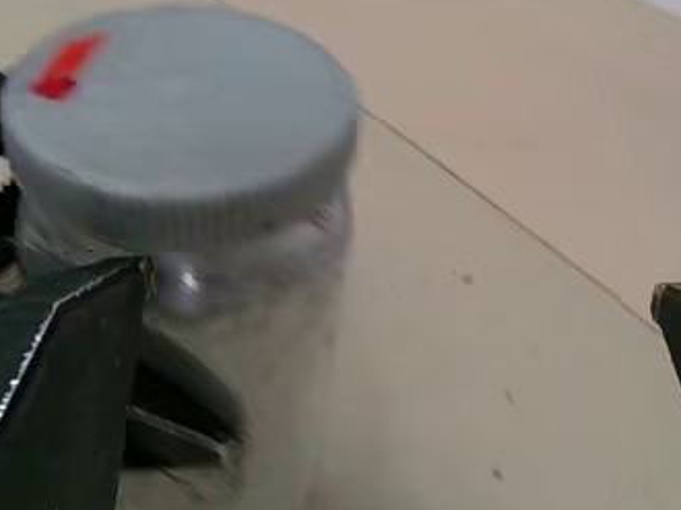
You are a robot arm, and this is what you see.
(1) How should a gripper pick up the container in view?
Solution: Grip it gently around its sides and keep it upright.
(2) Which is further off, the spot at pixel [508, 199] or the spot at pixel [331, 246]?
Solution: spot at pixel [508, 199]
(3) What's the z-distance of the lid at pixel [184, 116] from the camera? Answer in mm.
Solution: 117
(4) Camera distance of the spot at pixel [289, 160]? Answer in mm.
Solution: 115
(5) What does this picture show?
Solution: A clear jar with a grey lid marked in red stands on a pale surface, with dark gripper fingers at the edges of the view.
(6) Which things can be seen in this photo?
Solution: A lidded clear jar, dark gripper fingers and a pale surface with a thin line across it and a few small specks.
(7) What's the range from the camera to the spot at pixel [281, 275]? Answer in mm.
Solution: 123
